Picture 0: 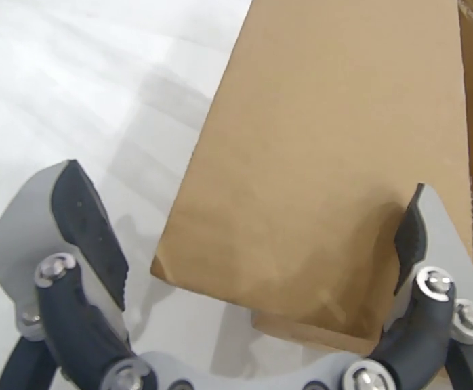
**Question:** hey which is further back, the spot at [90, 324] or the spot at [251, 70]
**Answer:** The spot at [251, 70].

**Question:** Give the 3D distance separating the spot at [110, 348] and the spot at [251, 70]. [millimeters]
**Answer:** 106 millimetres.

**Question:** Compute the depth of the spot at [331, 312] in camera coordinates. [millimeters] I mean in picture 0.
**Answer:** 116 millimetres.

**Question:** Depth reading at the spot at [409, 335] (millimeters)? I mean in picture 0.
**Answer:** 72 millimetres.

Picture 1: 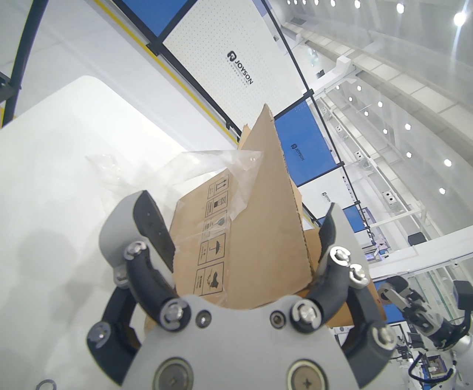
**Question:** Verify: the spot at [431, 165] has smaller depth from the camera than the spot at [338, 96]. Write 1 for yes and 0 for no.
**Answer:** 1

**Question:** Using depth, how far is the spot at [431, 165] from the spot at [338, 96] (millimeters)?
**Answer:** 3642 millimetres.

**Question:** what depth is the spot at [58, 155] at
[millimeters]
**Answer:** 242 millimetres.

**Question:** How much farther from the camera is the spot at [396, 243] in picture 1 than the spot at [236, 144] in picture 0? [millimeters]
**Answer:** 4769 millimetres.

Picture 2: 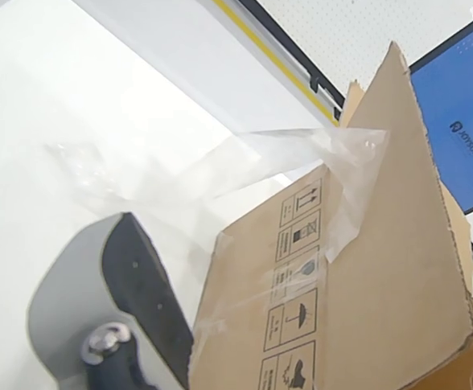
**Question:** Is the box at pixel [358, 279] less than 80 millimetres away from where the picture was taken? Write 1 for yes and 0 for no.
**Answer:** 0

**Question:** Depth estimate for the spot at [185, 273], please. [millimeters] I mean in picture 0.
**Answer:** 108 millimetres.

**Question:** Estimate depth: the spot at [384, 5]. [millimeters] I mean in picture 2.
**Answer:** 2112 millimetres.

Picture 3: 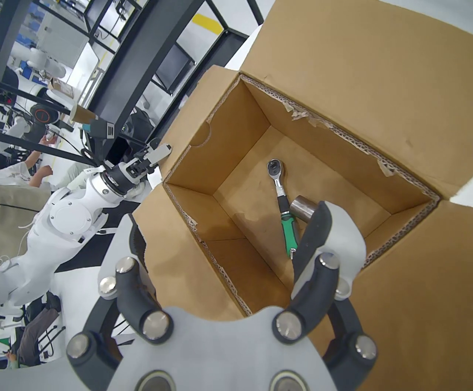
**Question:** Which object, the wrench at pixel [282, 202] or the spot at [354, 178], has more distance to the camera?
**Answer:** The wrench at pixel [282, 202].

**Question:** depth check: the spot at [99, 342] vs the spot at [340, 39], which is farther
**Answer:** The spot at [340, 39].

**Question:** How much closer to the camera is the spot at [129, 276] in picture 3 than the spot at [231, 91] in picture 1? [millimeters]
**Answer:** 2031 millimetres.

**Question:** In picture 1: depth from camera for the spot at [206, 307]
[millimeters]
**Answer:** 61 millimetres.

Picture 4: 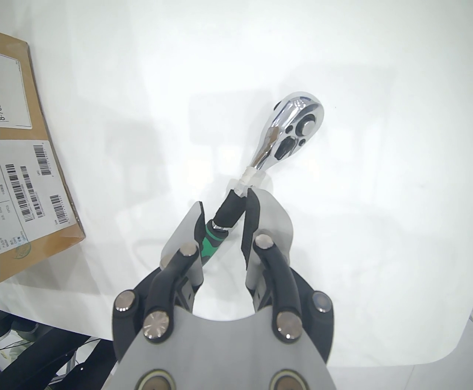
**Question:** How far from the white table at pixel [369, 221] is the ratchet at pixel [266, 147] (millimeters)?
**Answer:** 110 millimetres.

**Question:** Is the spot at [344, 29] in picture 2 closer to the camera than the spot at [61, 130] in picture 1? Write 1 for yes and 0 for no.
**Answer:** 0

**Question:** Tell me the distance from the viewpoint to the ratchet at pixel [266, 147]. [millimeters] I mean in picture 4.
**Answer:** 123 millimetres.

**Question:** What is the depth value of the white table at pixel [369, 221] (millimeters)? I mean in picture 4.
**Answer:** 145 millimetres.

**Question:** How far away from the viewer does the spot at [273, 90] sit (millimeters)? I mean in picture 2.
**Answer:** 2150 millimetres.

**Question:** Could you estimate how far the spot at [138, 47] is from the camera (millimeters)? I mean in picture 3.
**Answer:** 609 millimetres.

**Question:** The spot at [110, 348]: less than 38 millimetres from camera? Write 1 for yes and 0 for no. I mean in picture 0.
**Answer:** 0

